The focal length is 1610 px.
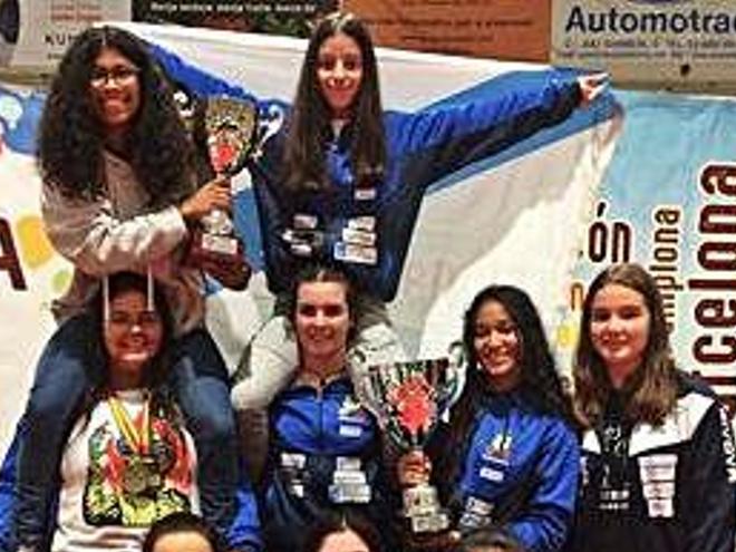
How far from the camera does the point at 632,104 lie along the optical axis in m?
4.04

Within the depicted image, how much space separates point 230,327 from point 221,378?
0.38 m

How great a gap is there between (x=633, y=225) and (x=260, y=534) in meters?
1.41

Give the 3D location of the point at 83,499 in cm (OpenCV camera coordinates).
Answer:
(-54, 43, 306)

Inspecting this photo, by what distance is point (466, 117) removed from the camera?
11.1ft

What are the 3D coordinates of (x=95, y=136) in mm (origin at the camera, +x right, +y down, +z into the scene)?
(-518, -265, 3041)

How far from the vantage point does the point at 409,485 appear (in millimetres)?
3208

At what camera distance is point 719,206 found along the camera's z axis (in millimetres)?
4078

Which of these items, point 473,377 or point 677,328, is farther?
point 677,328

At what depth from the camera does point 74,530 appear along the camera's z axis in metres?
3.06

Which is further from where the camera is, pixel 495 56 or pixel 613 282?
pixel 495 56

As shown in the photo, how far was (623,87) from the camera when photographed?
433cm

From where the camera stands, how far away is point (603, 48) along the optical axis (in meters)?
4.38

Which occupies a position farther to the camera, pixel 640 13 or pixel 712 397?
pixel 640 13

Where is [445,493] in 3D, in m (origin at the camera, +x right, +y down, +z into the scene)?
(0.16, 0.44, 3.28)

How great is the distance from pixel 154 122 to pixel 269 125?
13.7 inches

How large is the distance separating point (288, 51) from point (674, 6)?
4.52ft

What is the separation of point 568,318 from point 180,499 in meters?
1.11

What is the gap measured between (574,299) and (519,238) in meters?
0.38

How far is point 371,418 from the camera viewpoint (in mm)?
3219

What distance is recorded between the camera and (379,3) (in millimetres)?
4302
